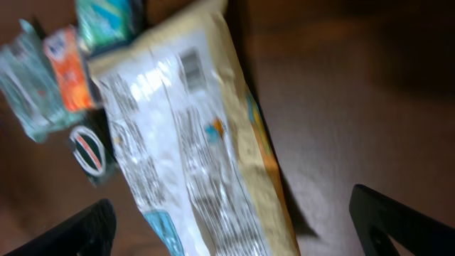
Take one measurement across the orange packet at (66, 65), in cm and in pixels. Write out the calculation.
True size ~ 7.5 cm
Endpoints: (57, 31), (78, 110)
Size in the image = sqrt((78 - 57)**2 + (110 - 31)**2) = 82 px
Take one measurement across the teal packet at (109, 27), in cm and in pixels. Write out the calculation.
True size ~ 5.0 cm
Endpoints: (79, 27), (142, 27)
Size in the image = 142 - 79 = 63 px
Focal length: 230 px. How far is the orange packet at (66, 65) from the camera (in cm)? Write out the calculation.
Depth = focal length * true size / size in the image = 230 * 7.5 / 82 = 21.0 cm
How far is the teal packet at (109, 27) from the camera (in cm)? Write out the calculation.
Depth = focal length * true size / size in the image = 230 * 5.0 / 63 = 18.3 cm
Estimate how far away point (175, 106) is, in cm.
17.0
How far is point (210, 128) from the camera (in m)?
0.164
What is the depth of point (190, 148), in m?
0.172
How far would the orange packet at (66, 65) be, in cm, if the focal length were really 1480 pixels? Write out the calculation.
Depth = focal length * true size / size in the image = 1480 * 7.5 / 82 = 135.4 cm
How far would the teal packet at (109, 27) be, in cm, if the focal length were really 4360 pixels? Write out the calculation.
Depth = focal length * true size / size in the image = 4360 * 5.0 / 63 = 346.0 cm
